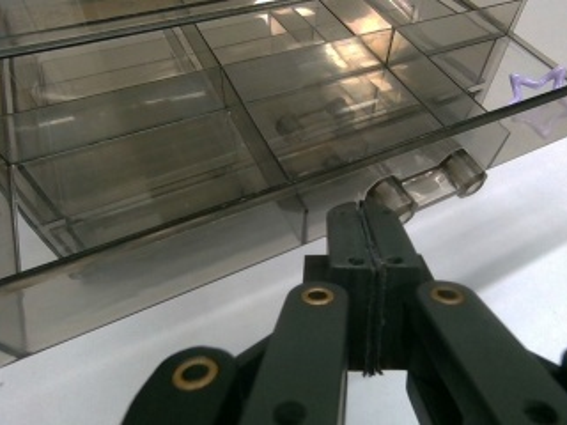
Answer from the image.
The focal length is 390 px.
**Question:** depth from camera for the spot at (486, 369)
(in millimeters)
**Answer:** 52 millimeters

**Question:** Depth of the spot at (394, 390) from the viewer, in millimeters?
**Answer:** 150 millimeters

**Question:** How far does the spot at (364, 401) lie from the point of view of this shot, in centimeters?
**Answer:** 14.9 centimeters

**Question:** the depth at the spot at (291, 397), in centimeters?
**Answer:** 5.0 centimeters

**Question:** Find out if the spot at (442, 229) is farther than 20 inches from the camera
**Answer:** No

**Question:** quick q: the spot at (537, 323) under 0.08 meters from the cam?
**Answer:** No

